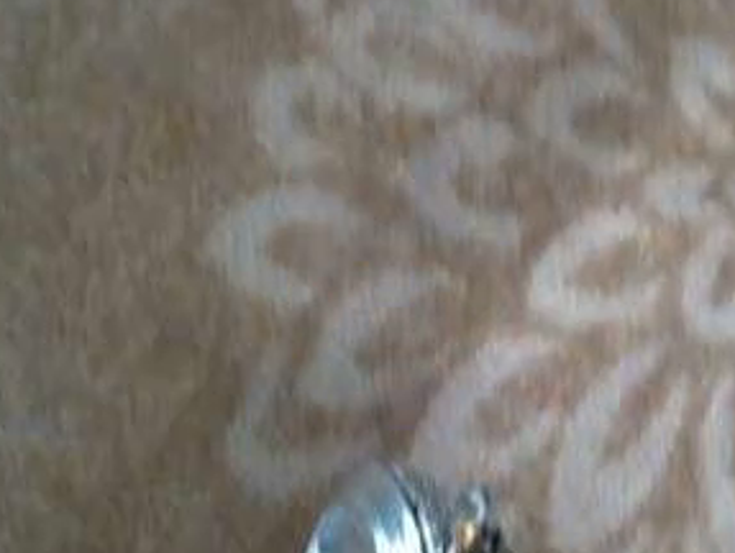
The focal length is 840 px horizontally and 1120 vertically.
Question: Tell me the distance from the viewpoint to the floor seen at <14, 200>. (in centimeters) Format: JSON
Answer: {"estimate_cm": 32.2}

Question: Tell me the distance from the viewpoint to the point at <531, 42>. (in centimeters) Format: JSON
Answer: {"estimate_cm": 31.7}

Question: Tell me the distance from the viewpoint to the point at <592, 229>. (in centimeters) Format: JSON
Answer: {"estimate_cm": 29.9}

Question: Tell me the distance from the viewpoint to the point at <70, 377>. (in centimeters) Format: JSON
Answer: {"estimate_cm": 30.6}

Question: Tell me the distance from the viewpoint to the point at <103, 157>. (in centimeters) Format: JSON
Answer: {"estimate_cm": 32.2}

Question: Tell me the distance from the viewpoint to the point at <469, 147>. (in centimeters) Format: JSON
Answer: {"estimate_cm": 31.0}

